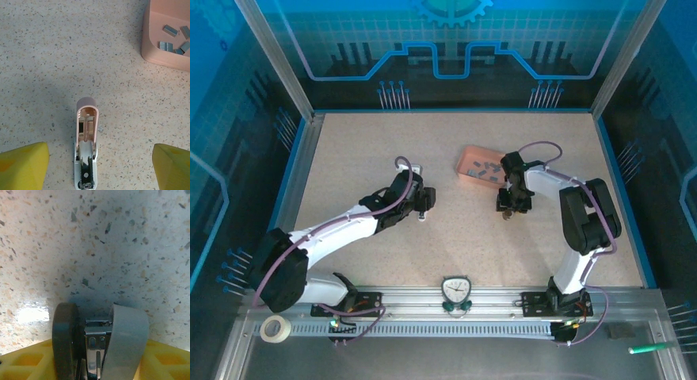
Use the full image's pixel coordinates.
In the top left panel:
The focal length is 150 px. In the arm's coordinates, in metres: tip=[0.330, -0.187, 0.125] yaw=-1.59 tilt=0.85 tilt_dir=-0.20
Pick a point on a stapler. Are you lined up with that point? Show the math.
Stapler: at (86, 146)
Spot straight below the gripper: (84, 151)
Gap right in the image: about 0.002 m
Gap up in the image: about 0.006 m
Image right, in the arm's axes = (cos(yaw), sin(yaw)) = (cos(-1.59), sin(-1.59)) = (-0.019, -1.000)
Image up, in the arm's axes = (-sin(yaw), cos(yaw)) = (1.000, -0.019)
Move = gap right * image right + gap up * image up = 0.002 * (-0.019, -1.000) + 0.006 * (1.000, -0.019) = (0.006, -0.002) m
Goal = tip + move = (0.330, -0.187) + (0.006, -0.002) = (0.336, -0.189) m
Distance to move = sqrt(0.006^2 + (-0.002)^2) = 0.006 m
Lined up (within 0.02 m)? 0.006 < 0.02, so yes
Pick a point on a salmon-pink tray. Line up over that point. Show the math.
Salmon-pink tray: at (169, 63)
Spot straight below the gripper: (84, 151)
Gap right in the image: about 0.135 m
Gap up in the image: about 0.136 m
Image right, in the arm's axes = (cos(yaw), sin(yaw)) = (cos(-1.59), sin(-1.59)) = (-0.019, -1.000)
Image up, in the arm's axes = (-sin(yaw), cos(yaw)) = (1.000, -0.019)
Move = gap right * image right + gap up * image up = 0.135 * (-0.019, -1.000) + 0.136 * (1.000, -0.019) = (0.133, -0.138) m
Goal = tip + move = (0.330, -0.187) + (0.133, -0.138) = (0.463, -0.325) m
Distance to move = sqrt(0.133^2 + (-0.138)^2) = 0.192 m
Lined up already (within 0.02 m)? 0.192 >= 0.02, so no
